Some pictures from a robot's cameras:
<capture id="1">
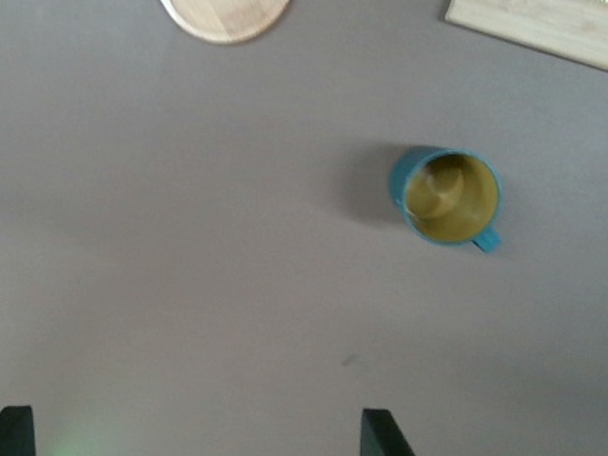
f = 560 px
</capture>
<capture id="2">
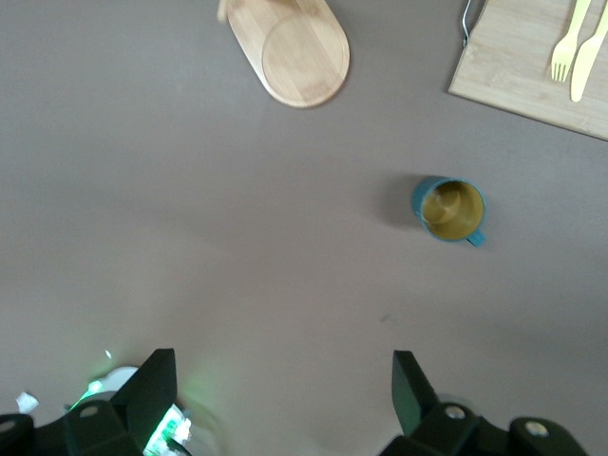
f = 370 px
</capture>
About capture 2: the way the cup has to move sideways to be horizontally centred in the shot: left.
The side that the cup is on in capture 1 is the right.
